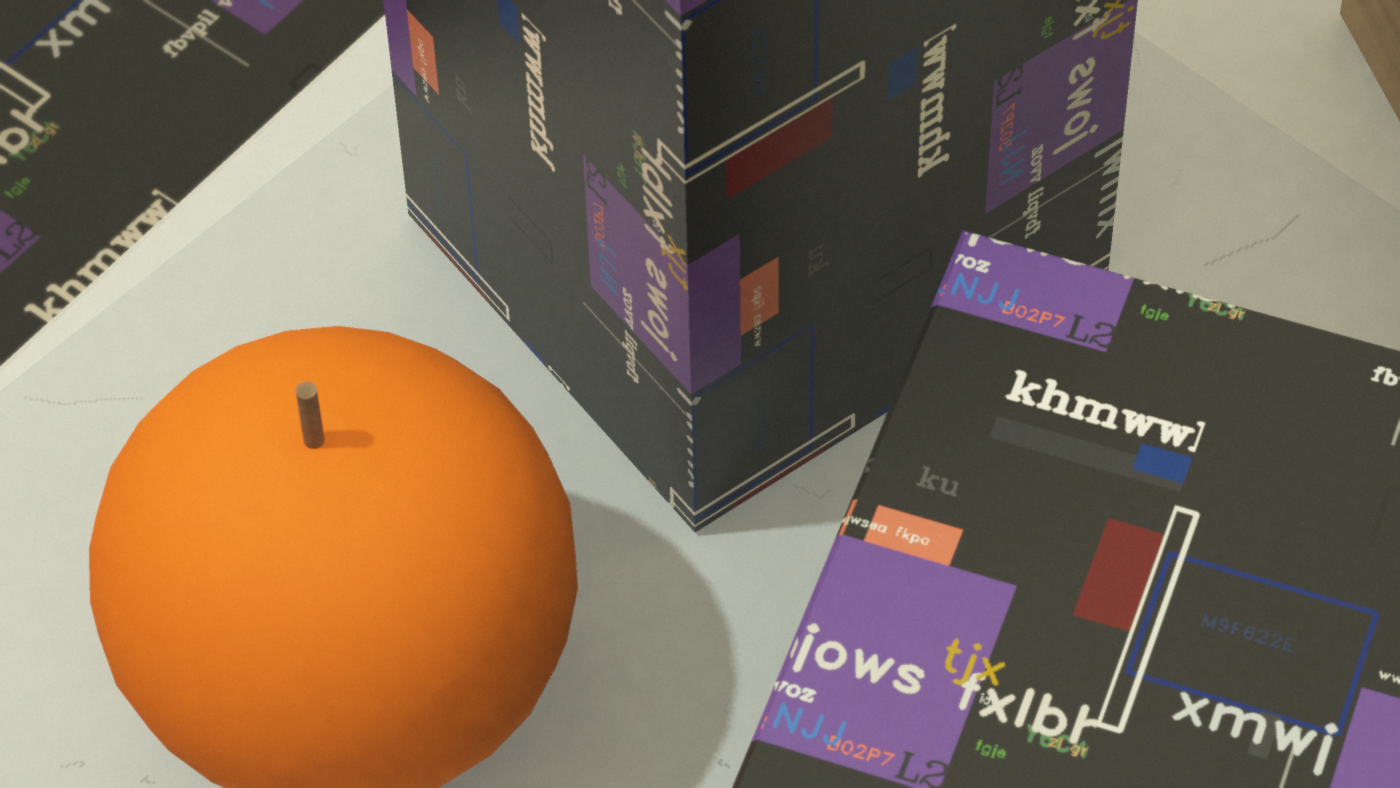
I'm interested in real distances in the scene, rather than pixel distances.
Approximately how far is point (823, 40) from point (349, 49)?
0.433 ft

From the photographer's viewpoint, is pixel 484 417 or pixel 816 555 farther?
pixel 816 555

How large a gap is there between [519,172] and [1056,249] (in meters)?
0.075

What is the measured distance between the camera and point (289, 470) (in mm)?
482

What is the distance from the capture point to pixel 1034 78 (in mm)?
516

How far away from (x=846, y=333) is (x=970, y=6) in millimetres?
54

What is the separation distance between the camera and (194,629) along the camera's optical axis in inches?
18.95

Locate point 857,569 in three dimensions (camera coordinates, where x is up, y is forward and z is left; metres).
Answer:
(-0.020, 0.458, -0.018)

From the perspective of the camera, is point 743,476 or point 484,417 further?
point 743,476

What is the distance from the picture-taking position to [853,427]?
0.549 meters

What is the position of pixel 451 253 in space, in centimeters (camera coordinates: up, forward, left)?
(1.9, 56.6, 3.4)

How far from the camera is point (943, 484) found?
18.30 inches

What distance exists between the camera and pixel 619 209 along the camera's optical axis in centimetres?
50.4

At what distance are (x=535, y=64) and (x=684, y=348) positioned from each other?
4.0cm

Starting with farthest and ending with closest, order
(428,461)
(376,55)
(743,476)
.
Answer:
(376,55), (743,476), (428,461)

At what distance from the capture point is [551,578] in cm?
49.4

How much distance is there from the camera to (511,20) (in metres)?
0.501

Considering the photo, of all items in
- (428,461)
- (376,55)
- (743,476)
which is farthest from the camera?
(376,55)

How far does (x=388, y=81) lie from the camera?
0.589 m

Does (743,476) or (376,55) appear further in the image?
(376,55)

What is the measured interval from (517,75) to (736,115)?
4.2 centimetres

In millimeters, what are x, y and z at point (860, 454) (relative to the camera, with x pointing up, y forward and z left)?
(-8, 549, -21)
